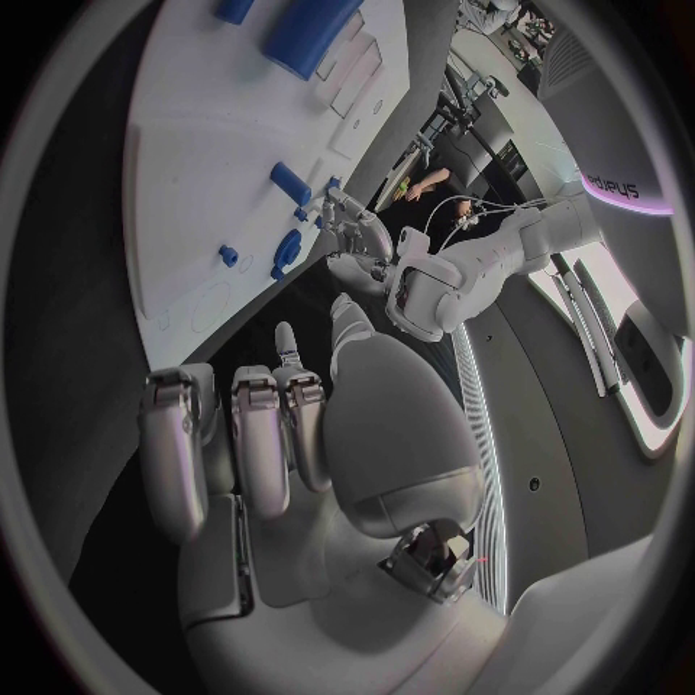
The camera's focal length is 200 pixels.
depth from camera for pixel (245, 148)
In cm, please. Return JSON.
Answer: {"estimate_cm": 9.5}
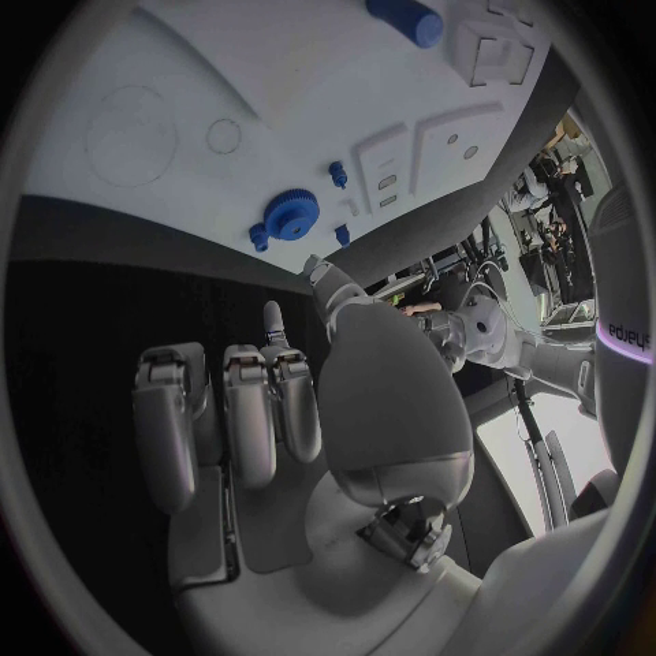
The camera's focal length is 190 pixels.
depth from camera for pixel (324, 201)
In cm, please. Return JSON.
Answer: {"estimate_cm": 18.7}
